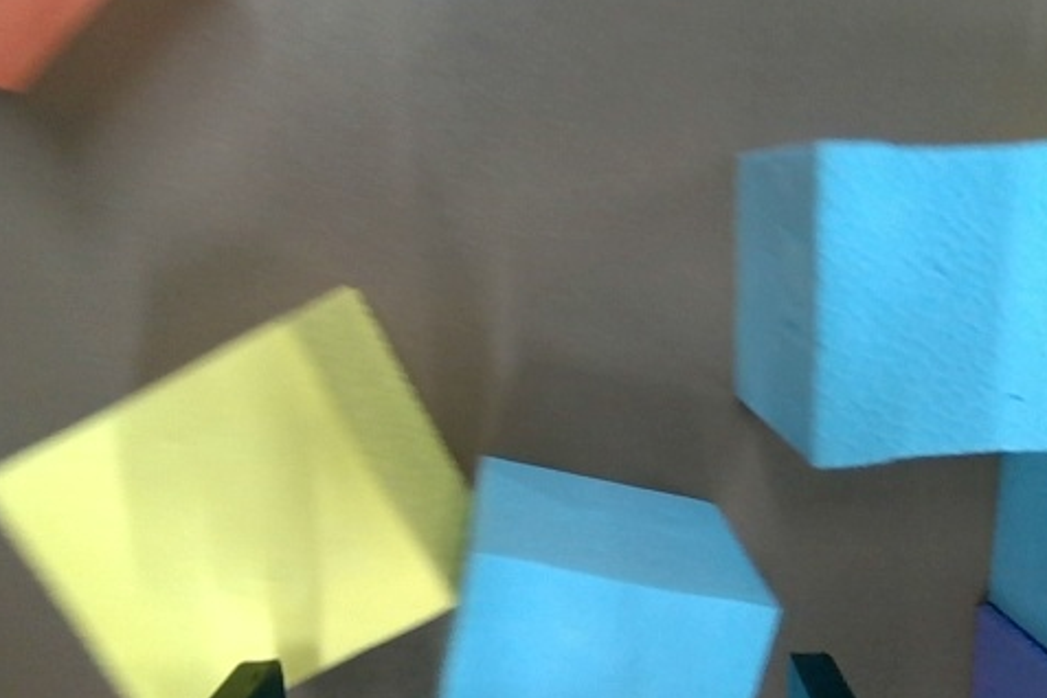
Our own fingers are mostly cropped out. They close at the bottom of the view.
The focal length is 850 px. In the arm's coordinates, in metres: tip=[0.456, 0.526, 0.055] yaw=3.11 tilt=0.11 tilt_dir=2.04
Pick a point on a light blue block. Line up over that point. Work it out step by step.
Light blue block: at (615, 620)
Going straight down, the gripper lands at: (537, 670)
Error right in the picture: about 0.015 m
Error up in the picture: about 0.011 m
Picture right, in the arm's axes = (cos(yaw), sin(yaw)) = (cos(3.11), sin(3.11)) = (-1.000, 0.032)
Picture up, in the arm's axes = (-sin(yaw), cos(yaw)) = (-0.032, -1.000)
Move = error right * picture right + error up * picture up = 0.015 * (-1.000, 0.032) + 0.011 * (-0.032, -1.000) = (-0.015, -0.011) m
Goal = tip + move = (0.456, 0.526) + (-0.015, -0.011) = (0.441, 0.515) m
Distance to move = sqrt((-0.015)^2 + (-0.011)^2) = 0.019 m
Lined up before the move (within 0.02 m)? 0.019 < 0.02, so yes
